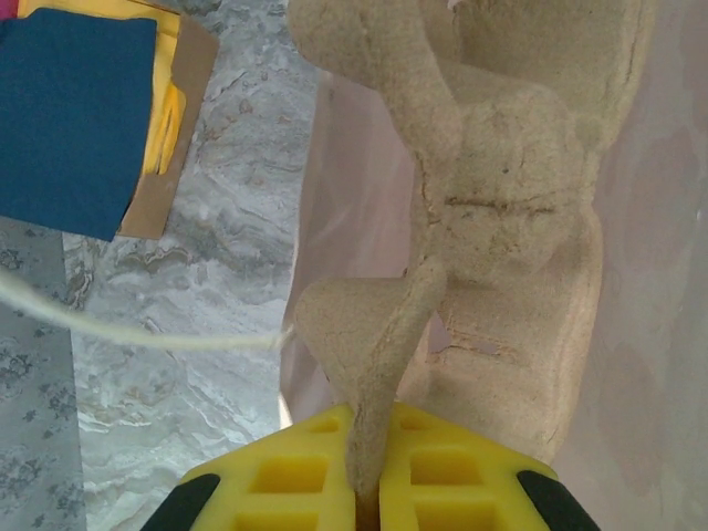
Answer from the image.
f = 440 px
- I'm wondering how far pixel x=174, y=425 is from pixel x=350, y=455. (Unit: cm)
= 44.5
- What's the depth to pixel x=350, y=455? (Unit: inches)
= 2.5
